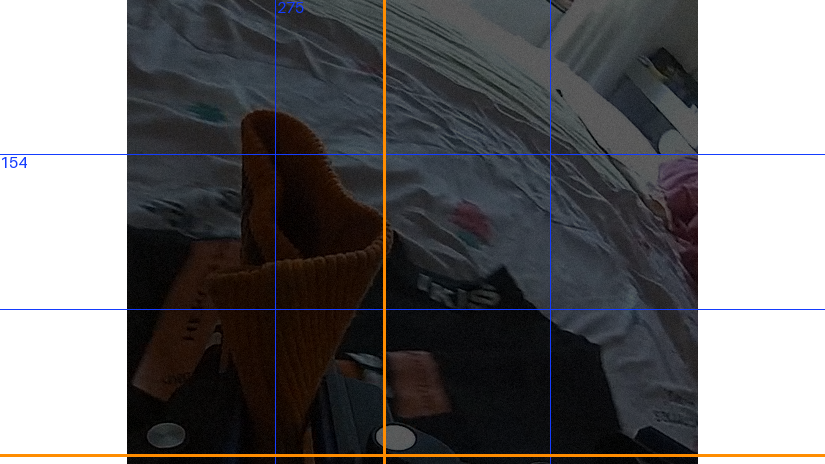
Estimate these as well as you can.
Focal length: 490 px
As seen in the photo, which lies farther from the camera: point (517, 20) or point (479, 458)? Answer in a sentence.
Point (517, 20) sits farther back.

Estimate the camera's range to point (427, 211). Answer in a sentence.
It's 0.489m away.

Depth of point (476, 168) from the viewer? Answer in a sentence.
I'd say 0.628m.

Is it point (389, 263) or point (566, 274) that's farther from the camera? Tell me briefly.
point (566, 274)

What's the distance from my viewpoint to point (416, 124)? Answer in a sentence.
It's about 0.602m away.

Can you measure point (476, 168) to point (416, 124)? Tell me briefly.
Approximately 0.098m.

